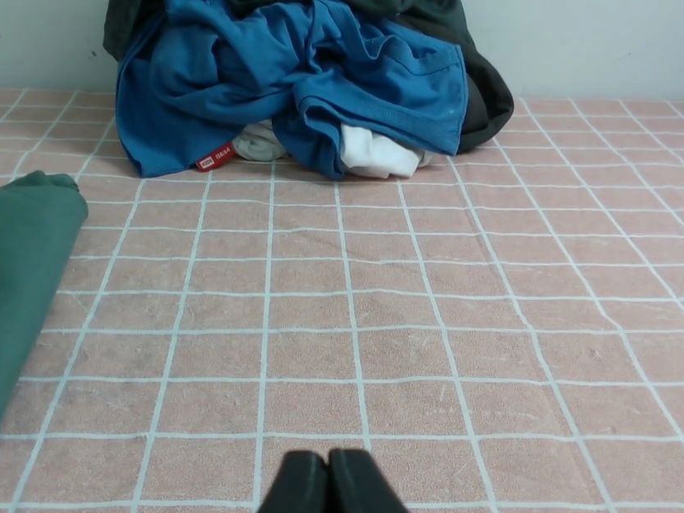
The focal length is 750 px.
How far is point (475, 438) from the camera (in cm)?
34.2
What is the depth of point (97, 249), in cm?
47.7
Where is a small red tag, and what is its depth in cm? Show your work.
Location: (215, 158)
Edges: (198, 169), (233, 148)
Size in the image = √((233 - 198)² + (169 - 148)²) = 41 px
Actual size ≈ 3.3 cm
Depth = focal length · actual size / size in the image = 750 · 3.3 / 41 = 60.4 cm
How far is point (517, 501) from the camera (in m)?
0.312
